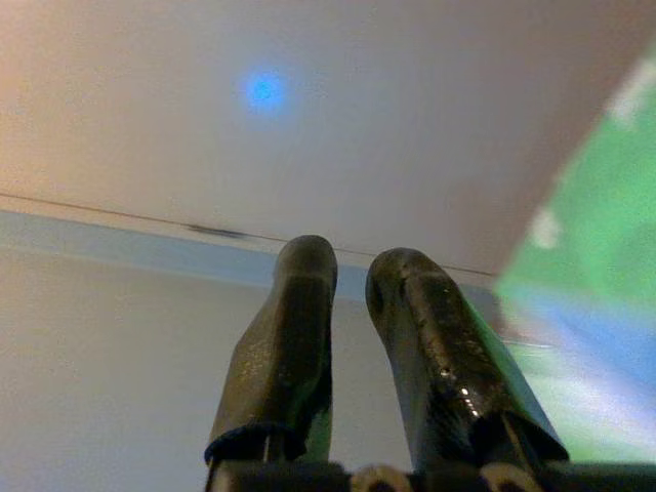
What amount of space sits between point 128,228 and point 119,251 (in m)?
0.068

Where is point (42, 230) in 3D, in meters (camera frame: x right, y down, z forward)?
(-0.596, -0.024, 0.869)

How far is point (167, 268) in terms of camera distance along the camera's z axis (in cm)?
87.8

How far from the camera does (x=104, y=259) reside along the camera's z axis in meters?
0.876

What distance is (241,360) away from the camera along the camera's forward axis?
6.5 centimetres

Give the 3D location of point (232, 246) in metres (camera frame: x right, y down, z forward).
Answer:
(-0.197, 0.010, 0.860)

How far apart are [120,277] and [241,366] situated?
2.965ft

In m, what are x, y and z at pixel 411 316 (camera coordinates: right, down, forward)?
(0.014, 0.013, 0.071)

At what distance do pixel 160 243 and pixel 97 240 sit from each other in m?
0.130

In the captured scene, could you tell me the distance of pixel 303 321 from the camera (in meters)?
0.065

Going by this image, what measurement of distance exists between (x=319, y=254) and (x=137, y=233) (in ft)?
2.802

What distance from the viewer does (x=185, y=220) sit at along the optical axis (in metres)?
0.850

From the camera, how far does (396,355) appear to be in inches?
3.09

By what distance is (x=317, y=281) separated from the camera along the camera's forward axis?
0.074 meters

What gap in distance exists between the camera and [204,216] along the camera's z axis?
2.786ft

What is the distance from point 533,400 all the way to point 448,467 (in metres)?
0.017

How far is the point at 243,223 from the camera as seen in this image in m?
0.855

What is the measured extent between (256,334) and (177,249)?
857 millimetres
